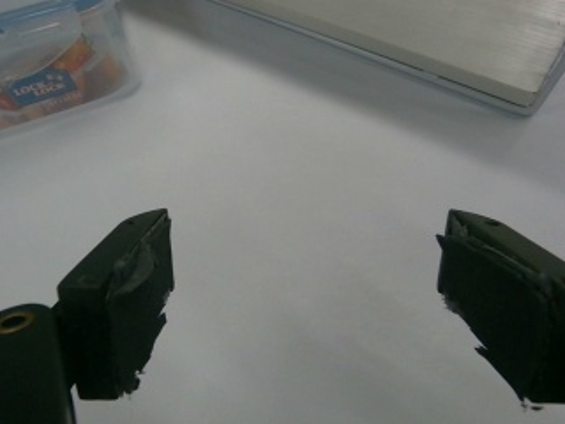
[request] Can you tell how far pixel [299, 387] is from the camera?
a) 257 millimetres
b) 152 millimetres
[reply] b
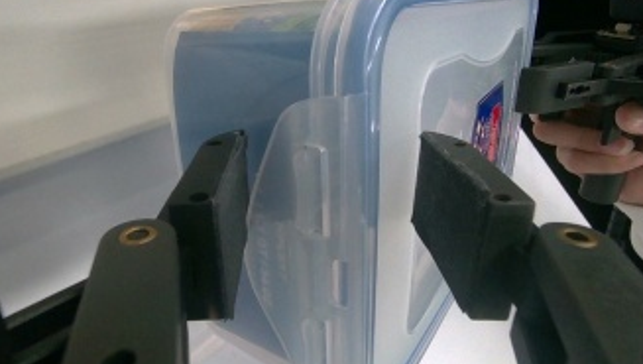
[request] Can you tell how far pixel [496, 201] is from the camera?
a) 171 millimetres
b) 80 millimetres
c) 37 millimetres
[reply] b
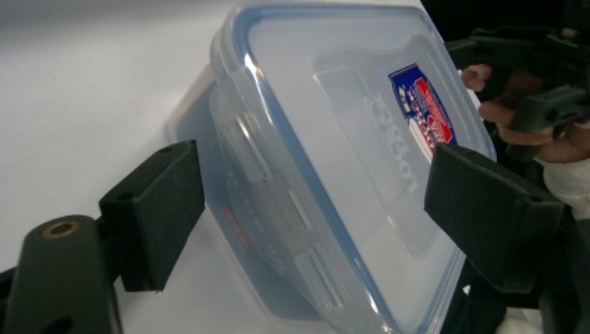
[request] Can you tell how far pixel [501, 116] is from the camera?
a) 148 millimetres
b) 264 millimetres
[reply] b
